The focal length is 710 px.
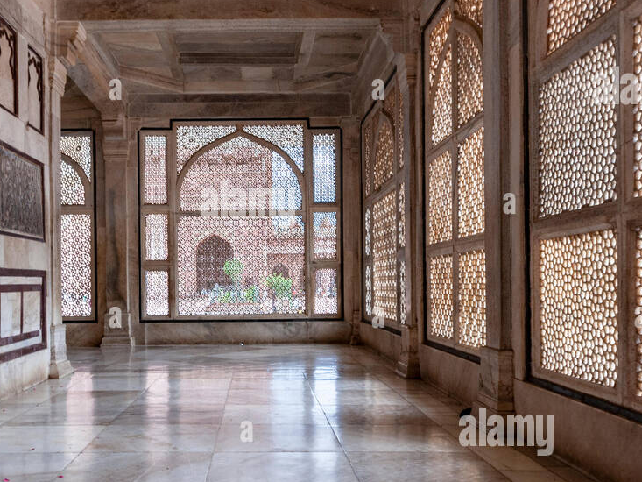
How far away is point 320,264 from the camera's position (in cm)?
1135

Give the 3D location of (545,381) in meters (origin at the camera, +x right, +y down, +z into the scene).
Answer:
(1.25, 0.79, 4.12)

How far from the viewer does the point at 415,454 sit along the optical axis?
13.0 feet

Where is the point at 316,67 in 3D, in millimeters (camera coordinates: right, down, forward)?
(-77, -2465, 10164)

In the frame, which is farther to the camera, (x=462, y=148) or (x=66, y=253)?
(x=66, y=253)

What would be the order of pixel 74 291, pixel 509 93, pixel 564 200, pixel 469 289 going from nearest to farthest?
pixel 564 200
pixel 509 93
pixel 469 289
pixel 74 291

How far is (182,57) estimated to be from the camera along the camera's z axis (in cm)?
967

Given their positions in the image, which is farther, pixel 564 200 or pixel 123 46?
pixel 123 46

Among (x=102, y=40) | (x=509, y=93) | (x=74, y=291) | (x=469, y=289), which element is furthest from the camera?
(x=74, y=291)

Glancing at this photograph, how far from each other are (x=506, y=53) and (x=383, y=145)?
4.68 m

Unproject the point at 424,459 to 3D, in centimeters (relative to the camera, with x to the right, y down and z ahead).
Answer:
(54, 116, 384)

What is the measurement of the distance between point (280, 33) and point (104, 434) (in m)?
5.93

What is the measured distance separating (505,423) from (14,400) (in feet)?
12.4

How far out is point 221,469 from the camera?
3555 millimetres

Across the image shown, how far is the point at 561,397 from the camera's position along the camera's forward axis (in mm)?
3839

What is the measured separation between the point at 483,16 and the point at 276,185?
670 cm

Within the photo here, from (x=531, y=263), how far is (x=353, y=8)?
13.0 ft

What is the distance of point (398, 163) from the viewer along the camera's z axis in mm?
8187

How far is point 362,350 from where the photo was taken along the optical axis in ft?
32.6

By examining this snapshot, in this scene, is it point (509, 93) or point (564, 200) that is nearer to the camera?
point (564, 200)

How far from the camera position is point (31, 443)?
408 centimetres

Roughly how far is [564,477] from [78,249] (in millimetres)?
9020

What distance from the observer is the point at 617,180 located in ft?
10.9
